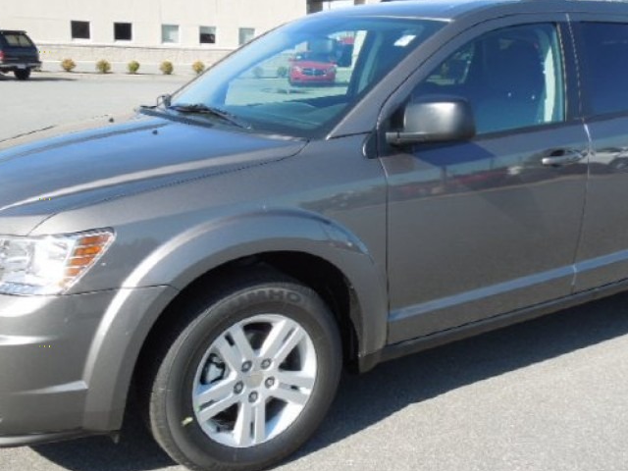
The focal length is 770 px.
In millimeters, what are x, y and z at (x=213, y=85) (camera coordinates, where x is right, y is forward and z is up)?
(-529, 4072, 790)

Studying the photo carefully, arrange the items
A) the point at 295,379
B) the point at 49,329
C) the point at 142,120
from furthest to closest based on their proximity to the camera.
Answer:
the point at 142,120 > the point at 295,379 > the point at 49,329

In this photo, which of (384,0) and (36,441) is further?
(384,0)

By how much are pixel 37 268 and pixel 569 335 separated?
314cm

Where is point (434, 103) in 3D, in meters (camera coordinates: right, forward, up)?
(0.48, 3.03, 0.53)

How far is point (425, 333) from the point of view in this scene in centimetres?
344

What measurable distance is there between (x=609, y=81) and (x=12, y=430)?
3.25m

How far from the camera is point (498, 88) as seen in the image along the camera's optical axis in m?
3.59

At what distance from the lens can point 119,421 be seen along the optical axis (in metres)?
2.77

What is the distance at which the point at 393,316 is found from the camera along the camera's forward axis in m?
3.30

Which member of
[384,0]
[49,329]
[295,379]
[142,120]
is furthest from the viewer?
[384,0]

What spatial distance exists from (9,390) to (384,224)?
1.52 meters

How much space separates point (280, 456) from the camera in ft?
10.2

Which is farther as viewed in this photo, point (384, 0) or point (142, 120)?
point (384, 0)

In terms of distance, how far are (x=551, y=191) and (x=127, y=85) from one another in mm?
26120

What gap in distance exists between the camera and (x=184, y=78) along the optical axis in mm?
38633

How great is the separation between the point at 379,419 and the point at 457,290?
0.69 meters

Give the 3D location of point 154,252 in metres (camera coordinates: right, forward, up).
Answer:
(-0.55, 2.66, -0.06)

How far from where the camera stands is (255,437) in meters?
3.03

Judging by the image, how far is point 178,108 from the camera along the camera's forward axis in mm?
3872

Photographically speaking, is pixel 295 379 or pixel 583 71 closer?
pixel 295 379

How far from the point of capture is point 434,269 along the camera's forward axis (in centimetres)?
336

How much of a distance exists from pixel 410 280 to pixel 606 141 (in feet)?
4.52
